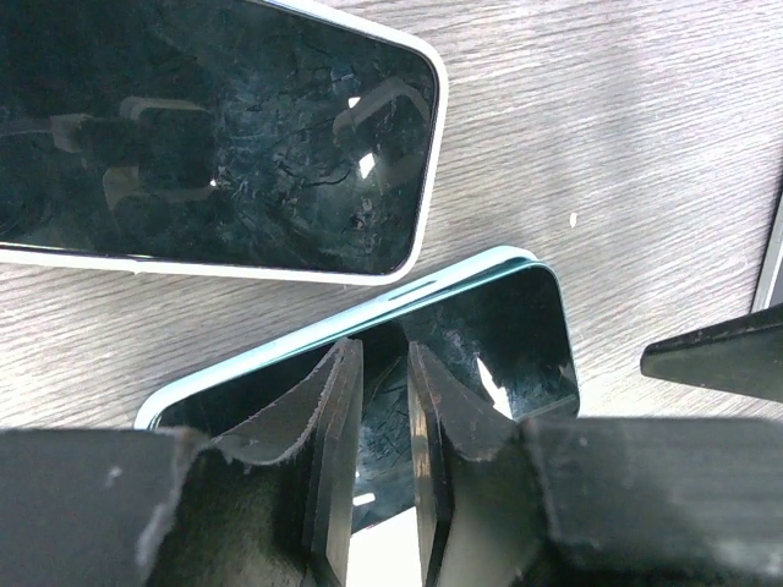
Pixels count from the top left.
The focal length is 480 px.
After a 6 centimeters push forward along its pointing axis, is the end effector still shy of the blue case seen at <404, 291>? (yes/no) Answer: no
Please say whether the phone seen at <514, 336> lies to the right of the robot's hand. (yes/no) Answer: yes
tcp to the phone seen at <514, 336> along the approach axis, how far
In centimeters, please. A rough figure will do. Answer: about 2 centimeters
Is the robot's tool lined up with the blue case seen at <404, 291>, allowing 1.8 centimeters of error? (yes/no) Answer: yes
